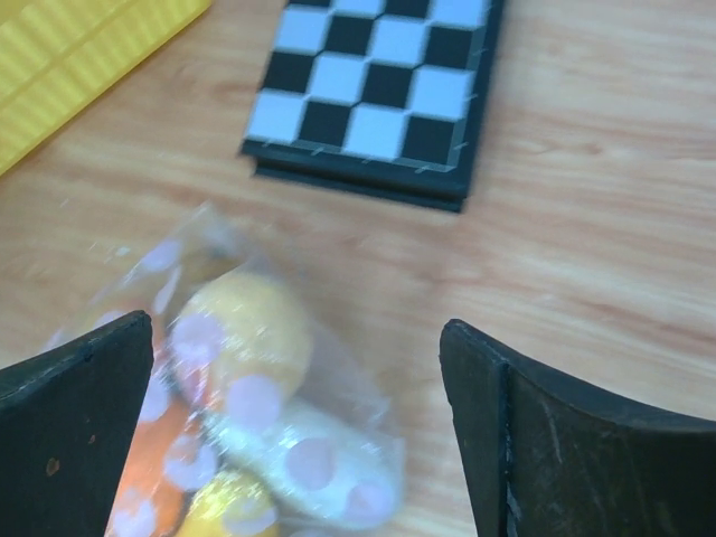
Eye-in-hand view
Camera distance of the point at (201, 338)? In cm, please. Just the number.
22.2
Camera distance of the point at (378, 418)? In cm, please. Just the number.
24.3
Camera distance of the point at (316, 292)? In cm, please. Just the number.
33.9
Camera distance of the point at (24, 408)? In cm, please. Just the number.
7.8
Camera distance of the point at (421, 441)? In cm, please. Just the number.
31.3
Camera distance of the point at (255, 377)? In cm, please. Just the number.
22.2
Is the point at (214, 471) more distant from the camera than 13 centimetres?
Yes.
